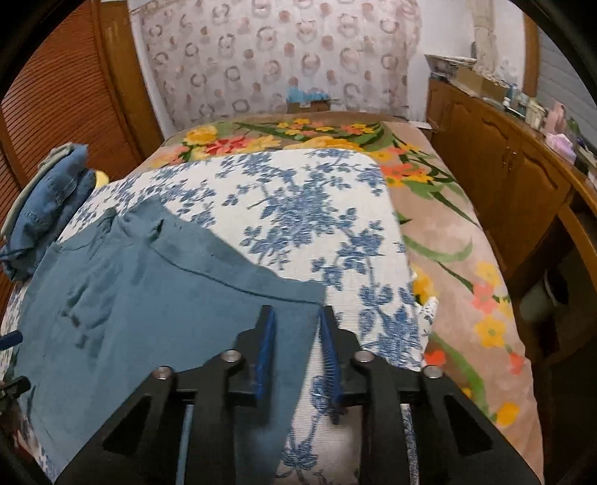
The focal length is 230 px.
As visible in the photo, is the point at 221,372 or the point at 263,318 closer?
the point at 221,372

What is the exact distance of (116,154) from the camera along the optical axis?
3.053 feet

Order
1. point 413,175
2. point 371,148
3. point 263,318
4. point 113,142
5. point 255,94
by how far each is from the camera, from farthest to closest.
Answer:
1. point 255,94
2. point 113,142
3. point 371,148
4. point 413,175
5. point 263,318

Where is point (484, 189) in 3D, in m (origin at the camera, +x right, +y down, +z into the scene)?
(1.094, -0.388, 1.003)

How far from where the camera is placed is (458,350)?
0.914 feet

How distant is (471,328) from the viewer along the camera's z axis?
297 millimetres

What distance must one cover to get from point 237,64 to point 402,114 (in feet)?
4.745

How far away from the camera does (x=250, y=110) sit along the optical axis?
170.5 cm

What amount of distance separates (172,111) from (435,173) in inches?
88.32

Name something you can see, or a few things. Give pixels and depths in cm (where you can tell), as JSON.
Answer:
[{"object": "shorts", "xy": [131, 299]}, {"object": "flowered blanket", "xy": [448, 243], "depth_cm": 42.8}, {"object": "white-and-blue floral sheet", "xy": [299, 209]}, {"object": "louvred wardrobe", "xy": [56, 93]}]

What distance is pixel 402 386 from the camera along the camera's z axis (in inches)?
2.77

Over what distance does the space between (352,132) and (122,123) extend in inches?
50.88

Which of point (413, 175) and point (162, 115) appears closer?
point (413, 175)

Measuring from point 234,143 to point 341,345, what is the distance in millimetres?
901

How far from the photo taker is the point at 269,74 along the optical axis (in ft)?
4.799

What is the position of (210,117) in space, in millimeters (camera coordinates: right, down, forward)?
(-796, -1255, 1744)

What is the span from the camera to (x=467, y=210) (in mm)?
498

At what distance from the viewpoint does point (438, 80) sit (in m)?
1.178
